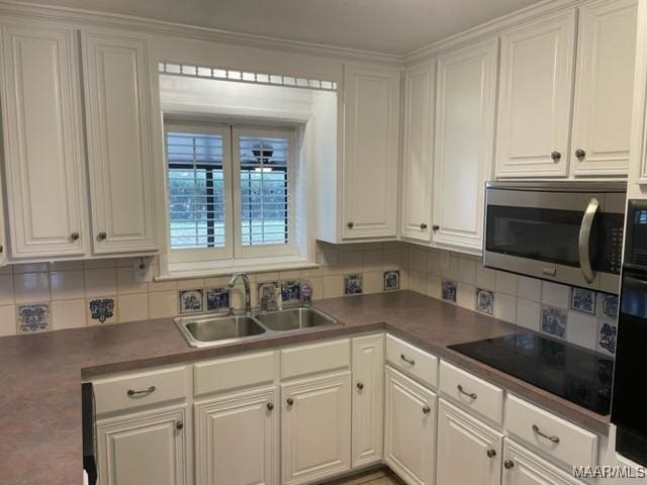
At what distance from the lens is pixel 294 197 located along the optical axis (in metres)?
2.97

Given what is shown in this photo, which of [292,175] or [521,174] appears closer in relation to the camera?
[521,174]

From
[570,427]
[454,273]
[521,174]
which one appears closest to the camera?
[570,427]

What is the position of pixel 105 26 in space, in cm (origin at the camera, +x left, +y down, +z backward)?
(94, -93, -204)

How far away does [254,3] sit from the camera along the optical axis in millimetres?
1880

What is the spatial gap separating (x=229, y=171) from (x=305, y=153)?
47 cm

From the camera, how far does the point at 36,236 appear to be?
200cm

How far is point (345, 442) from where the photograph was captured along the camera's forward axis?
2455mm

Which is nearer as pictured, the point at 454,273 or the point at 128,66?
the point at 128,66

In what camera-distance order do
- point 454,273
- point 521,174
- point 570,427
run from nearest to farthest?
point 570,427 < point 521,174 < point 454,273

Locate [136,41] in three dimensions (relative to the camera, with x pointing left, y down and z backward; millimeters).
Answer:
(827, -889, -2102)

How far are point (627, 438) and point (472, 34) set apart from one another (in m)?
1.74

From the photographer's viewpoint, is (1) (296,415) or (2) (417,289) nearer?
(1) (296,415)

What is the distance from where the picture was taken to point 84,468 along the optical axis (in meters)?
1.23

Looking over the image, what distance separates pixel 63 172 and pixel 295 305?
139 centimetres

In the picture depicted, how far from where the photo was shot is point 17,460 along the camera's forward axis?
123cm

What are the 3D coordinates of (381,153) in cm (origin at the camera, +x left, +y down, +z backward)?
(-33, -51, -270)

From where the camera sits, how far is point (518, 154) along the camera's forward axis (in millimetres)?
1996

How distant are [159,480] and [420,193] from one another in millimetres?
1878

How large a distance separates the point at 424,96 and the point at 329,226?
2.89 ft

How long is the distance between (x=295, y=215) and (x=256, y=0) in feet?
4.51

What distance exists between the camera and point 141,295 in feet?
8.02

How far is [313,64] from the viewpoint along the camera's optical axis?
2.48m
